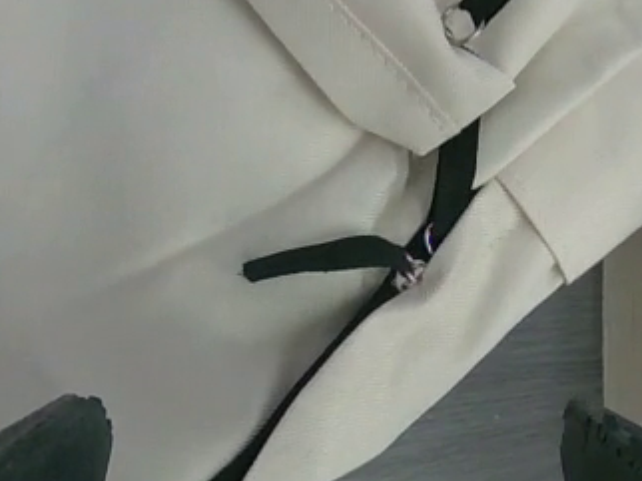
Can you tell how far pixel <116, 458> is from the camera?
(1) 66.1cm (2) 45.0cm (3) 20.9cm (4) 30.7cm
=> (3) 20.9cm
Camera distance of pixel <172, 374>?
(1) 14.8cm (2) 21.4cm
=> (2) 21.4cm
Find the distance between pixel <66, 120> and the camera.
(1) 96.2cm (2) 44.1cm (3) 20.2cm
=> (3) 20.2cm
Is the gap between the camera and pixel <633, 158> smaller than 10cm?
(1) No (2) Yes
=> (1) No
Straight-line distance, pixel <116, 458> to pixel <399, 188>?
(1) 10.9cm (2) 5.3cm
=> (1) 10.9cm
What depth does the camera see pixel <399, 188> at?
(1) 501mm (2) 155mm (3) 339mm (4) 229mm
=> (4) 229mm
